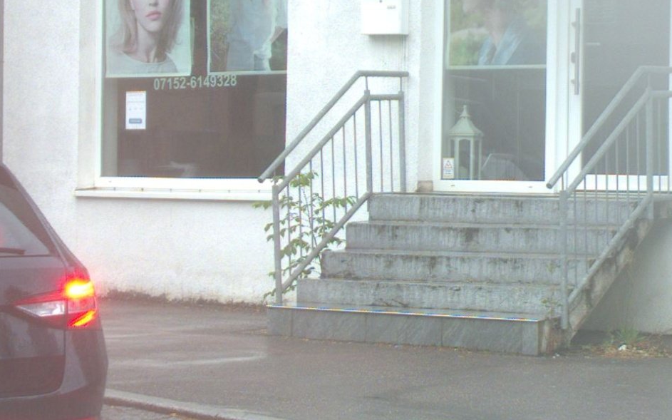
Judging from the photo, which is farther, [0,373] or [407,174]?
[407,174]

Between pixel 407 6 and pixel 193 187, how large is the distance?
8.63ft

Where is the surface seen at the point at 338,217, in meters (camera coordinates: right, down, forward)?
(0.02, 0.06, 18.16)

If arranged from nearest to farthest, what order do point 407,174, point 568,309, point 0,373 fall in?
point 0,373, point 568,309, point 407,174

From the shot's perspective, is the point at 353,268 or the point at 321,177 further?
the point at 321,177

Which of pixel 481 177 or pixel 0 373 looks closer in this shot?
pixel 0 373

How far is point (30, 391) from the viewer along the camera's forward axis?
8.32 meters

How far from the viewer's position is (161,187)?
19533mm

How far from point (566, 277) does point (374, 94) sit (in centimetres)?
292

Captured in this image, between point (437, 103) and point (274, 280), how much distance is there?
202 cm

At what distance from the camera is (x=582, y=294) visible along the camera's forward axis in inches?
595

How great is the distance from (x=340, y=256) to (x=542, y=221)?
155cm

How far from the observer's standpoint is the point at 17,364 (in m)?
8.32

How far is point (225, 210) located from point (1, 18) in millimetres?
5728

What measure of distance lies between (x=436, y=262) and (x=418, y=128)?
1.75 meters

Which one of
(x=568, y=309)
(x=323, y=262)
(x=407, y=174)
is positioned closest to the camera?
(x=568, y=309)

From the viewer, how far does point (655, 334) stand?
15.9 m

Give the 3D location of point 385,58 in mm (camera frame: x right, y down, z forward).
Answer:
(364, -1110, 17931)

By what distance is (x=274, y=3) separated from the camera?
18.9 metres

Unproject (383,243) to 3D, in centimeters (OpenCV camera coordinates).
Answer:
(32, 23, 1684)

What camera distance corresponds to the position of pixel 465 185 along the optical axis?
17701 millimetres

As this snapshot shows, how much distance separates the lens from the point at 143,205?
19376mm

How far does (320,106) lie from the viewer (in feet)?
60.0
